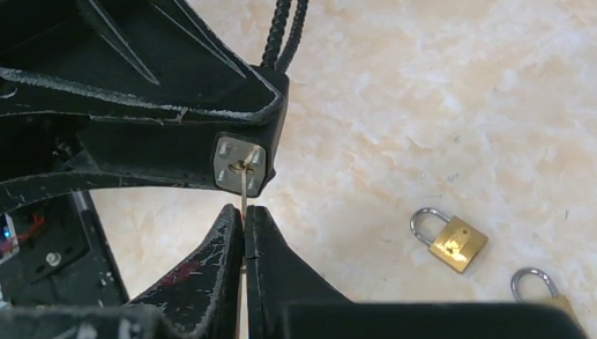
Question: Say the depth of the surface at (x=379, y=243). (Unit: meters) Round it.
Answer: 0.44 meters.

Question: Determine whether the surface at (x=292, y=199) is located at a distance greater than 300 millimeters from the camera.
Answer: Yes.

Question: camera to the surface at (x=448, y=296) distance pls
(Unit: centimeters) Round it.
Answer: 41 centimeters.

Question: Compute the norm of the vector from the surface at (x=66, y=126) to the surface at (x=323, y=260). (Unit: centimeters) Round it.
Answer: 30 centimeters.

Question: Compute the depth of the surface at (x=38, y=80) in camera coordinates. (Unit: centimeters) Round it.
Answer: 14 centimeters.

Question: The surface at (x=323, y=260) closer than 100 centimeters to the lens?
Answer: Yes.

